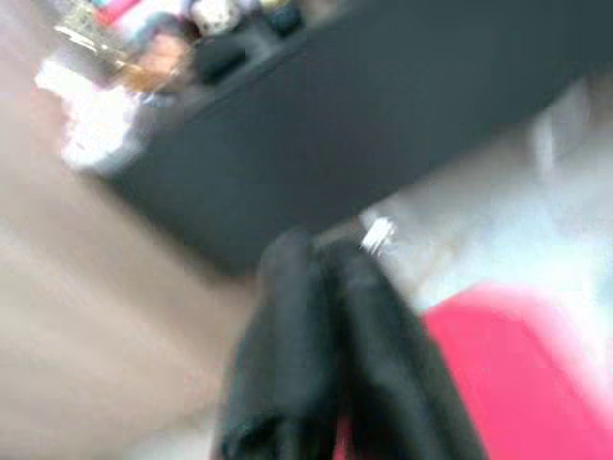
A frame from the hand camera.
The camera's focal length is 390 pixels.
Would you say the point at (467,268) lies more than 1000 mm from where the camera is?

No

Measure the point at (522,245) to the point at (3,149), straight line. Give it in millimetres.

945 mm

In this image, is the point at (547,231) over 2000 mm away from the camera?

No

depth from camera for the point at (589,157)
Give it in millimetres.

946 mm

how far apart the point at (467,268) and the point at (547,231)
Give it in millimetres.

193 mm

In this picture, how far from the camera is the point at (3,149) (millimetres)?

494 mm

